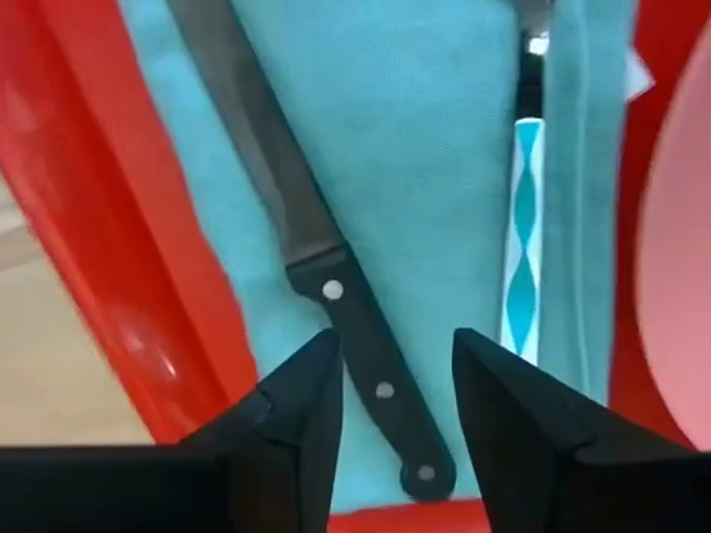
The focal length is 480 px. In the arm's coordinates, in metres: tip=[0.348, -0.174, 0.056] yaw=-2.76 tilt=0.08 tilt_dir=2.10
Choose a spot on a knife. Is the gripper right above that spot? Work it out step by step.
Knife: at (322, 267)
Going straight down, the gripper lands at: (390, 259)
Offset right in the image: about -0.022 m
Offset up in the image: about 0.002 m
Image right, in the arm's axes = (cos(yaw), sin(yaw)) = (cos(-2.76), sin(-2.76)) = (-0.928, -0.372)
Image up, in the arm's axes = (-sin(yaw), cos(yaw)) = (0.372, -0.928)
Move = offset right * image right + offset up * image up = -0.022 * (-0.928, -0.372) + 0.002 * (0.372, -0.928) = (0.021, 0.006) m
Target = tip + move = (0.348, -0.174) + (0.021, 0.006) = (0.369, -0.168) m
Length of the move = sqrt(0.021^2 + 0.006^2) = 0.022 m
Lined up (within 0.02 m)? 0.022 >= 0.02, so no
